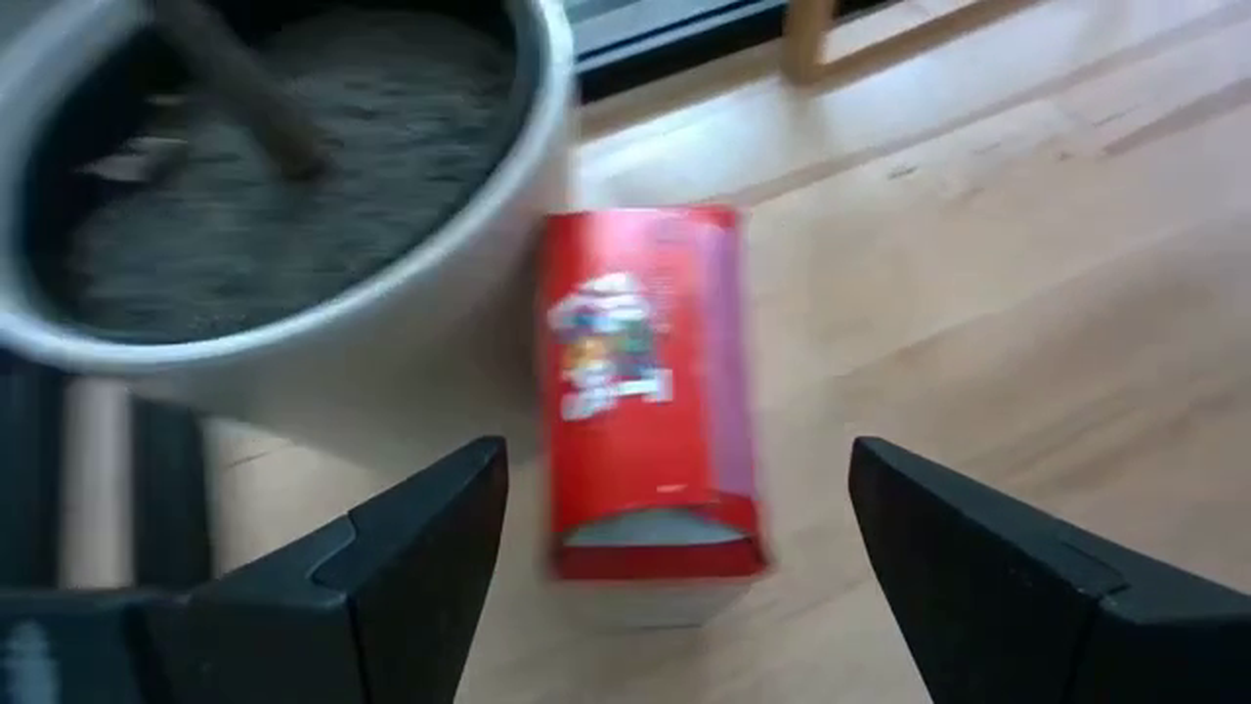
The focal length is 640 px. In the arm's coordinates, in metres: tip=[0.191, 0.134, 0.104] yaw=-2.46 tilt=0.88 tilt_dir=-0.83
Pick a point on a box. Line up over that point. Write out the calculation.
Box: pixel (657, 544)
Where the gripper would land: (688, 468)
Offset right in the image ≈ -0.005 m
Offset up in the image ≈ -0.014 m
Image right, in the arm's axes = (cos(yaw), sin(yaw)) = (cos(-2.46), sin(-2.46)) = (-0.777, -0.630)
Image up, in the arm's axes = (-sin(yaw), cos(yaw)) = (0.630, -0.777)
Move = offset right · image right + offset up · image up = -0.005 · (-0.777, -0.630) + (-0.014) · (0.630, -0.777) = (-0.005, 0.014) m
New position = tip + move = (0.191, 0.134) + (-0.005, 0.014) = (0.186, 0.148) m
Length of the move = √((-0.005)² + 0.014²) = 0.015 m
Lined up before moving (within 0.02 m)? 0.015 < 0.02, so yes
